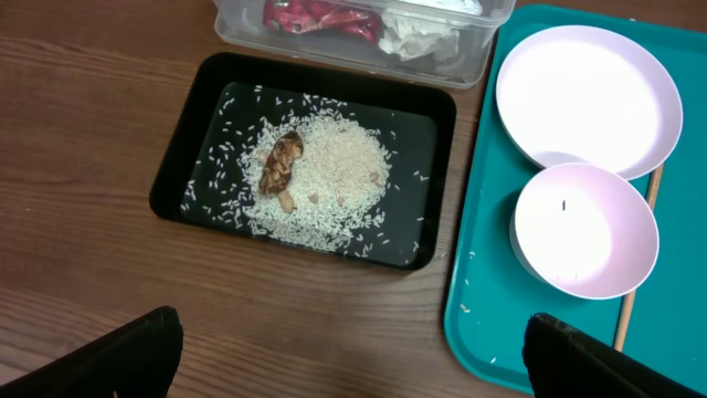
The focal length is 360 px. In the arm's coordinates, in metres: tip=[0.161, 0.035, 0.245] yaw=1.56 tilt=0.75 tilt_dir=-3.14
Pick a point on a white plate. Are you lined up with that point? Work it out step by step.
White plate: pixel (588, 95)
Going straight down, the gripper lands at: (356, 315)
Gap right in the image ≈ 0.251 m
Gap up in the image ≈ 0.228 m
Image right, in the arm's axes = (cos(yaw), sin(yaw)) = (cos(1.56), sin(1.56)) = (0.011, 1.000)
Image up, in the arm's axes = (-sin(yaw), cos(yaw)) = (-1.000, 0.011)
Move = gap right * image right + gap up * image up = 0.251 * (0.011, 1.000) + 0.228 * (-1.000, 0.011) = (-0.225, 0.254) m
Target = tip + move = (0.161, 0.035) + (-0.225, 0.254) = (-0.064, 0.289) m
Length of the move = sqrt((-0.225)^2 + 0.254^2) = 0.339 m
Lined up (within 0.02 m)? 0.339 >= 0.02, so no
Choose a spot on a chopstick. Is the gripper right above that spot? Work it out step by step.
Chopstick: pixel (654, 182)
Going straight down, the gripper lands at: (356, 315)
Gap right in the image ≈ 0.301 m
Gap up in the image ≈ 0.128 m
Image right, in the arm's axes = (cos(yaw), sin(yaw)) = (cos(1.56), sin(1.56)) = (0.011, 1.000)
Image up, in the arm's axes = (-sin(yaw), cos(yaw)) = (-1.000, 0.011)
Move = gap right * image right + gap up * image up = 0.301 * (0.011, 1.000) + 0.128 * (-1.000, 0.011) = (-0.125, 0.302) m
Target = tip + move = (0.161, 0.035) + (-0.125, 0.302) = (0.036, 0.337) m
Length of the move = sqrt((-0.125)^2 + 0.302^2) = 0.327 m
Lined up (within 0.02 m)? 0.327 >= 0.02, so no
